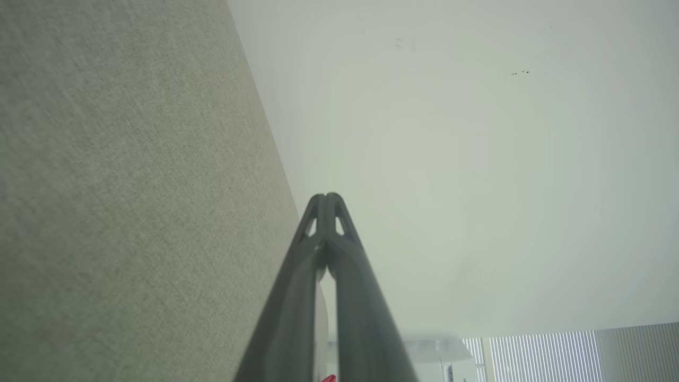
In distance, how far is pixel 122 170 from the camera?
154 millimetres

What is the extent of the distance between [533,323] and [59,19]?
1442 millimetres

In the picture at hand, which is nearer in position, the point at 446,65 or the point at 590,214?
the point at 446,65

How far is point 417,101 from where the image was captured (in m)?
0.604

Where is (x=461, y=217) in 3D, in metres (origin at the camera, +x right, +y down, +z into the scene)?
(0.378, 0.116, 0.797)

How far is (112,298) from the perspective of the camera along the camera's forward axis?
0.465 ft

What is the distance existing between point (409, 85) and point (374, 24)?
147 mm

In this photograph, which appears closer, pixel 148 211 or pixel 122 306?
pixel 122 306

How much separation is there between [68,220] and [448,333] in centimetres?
138.4

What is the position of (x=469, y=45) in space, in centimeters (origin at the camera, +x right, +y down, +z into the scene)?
(27.3, -27.9, 53.9)

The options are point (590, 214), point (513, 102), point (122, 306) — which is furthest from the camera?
point (590, 214)

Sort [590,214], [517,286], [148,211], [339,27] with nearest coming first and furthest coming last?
1. [148,211]
2. [339,27]
3. [590,214]
4. [517,286]

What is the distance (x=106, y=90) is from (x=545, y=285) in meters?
1.259

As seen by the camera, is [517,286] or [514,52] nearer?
[514,52]

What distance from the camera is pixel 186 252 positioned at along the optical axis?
200 mm

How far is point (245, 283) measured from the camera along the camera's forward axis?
27.8 centimetres

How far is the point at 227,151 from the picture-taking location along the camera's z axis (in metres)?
0.273

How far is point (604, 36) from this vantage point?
1.716ft

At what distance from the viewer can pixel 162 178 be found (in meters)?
0.183

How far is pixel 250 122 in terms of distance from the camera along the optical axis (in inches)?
13.63

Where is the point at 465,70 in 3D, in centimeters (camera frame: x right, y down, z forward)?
(27.7, -23.8, 56.6)

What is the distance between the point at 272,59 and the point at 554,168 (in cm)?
78.4

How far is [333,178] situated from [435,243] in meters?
0.417
